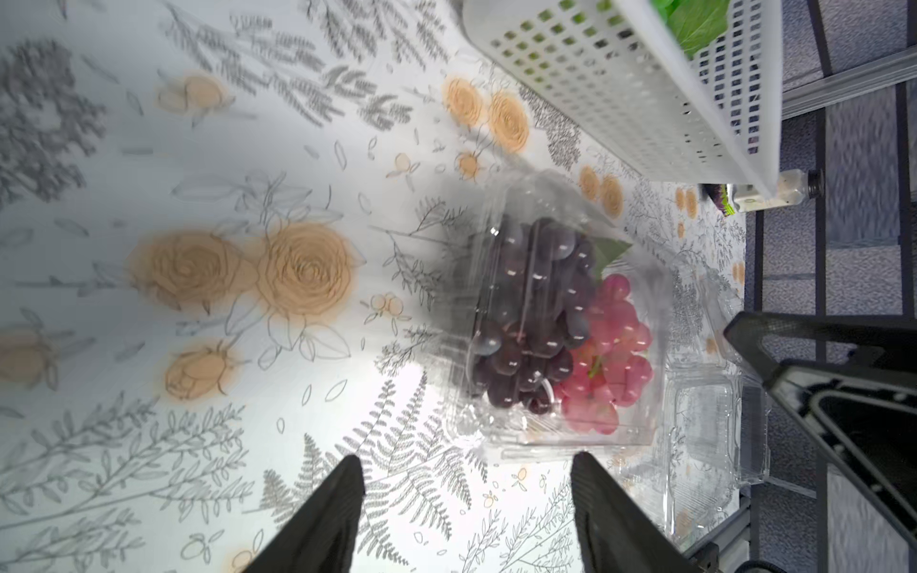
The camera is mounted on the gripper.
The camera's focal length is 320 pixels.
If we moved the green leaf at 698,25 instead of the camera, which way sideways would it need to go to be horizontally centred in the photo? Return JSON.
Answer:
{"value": "left"}
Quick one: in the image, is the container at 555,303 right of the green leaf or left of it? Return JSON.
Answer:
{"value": "left"}
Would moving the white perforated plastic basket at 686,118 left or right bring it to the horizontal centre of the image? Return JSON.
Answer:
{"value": "left"}
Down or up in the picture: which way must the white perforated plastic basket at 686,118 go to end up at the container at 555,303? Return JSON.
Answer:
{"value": "down"}
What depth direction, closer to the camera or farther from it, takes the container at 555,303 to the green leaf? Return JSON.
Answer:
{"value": "farther"}
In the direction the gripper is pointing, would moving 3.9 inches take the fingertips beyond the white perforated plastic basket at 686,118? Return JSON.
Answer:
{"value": false}
